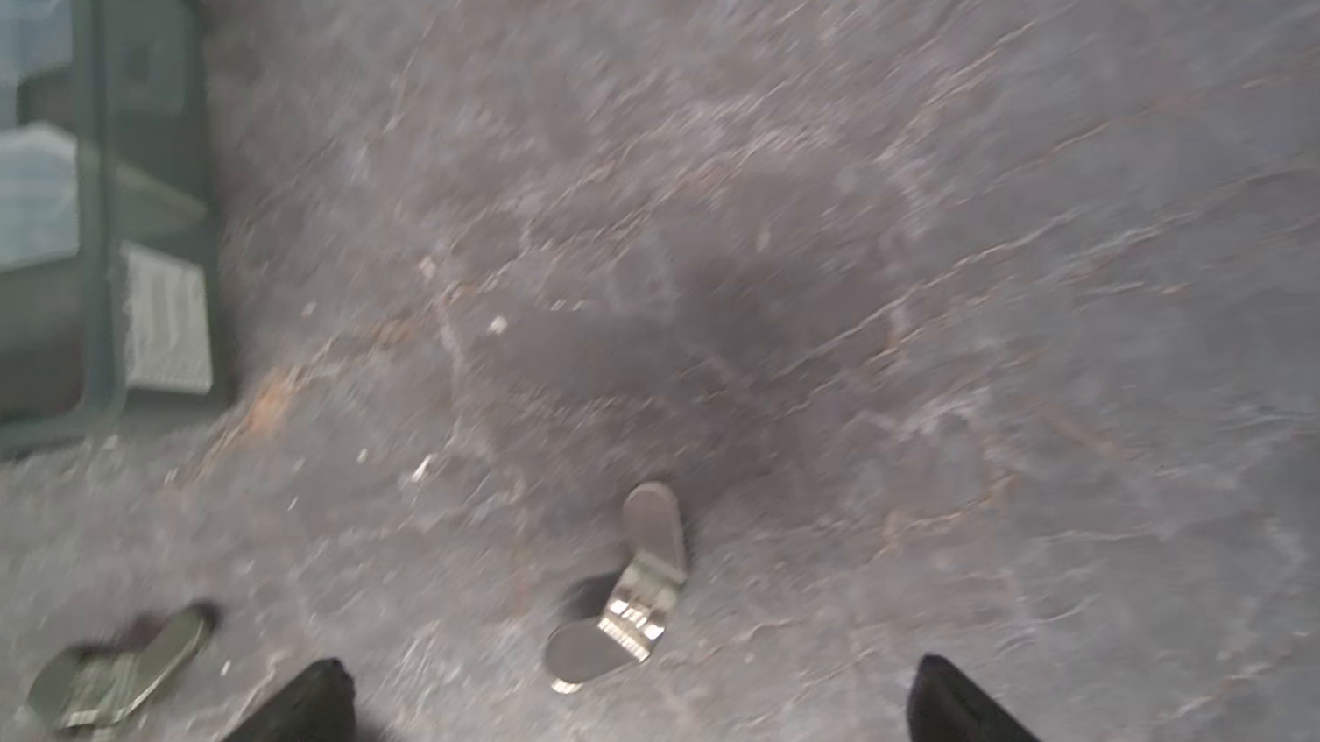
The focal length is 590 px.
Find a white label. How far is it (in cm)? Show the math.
Location: (169, 356)
Opposite edges: (166, 256), (169, 390)
Span in pixels = √((169 - 166)² + (390 - 256)²) = 134 px
True span ≈ 3.6 cm
Distance from the camera = focal length · true span / span in pixels = 590 · 3.6 / 134 = 15.9 cm
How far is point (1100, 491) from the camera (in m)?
0.163
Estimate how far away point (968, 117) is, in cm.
18.0
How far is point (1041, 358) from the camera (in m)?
0.169
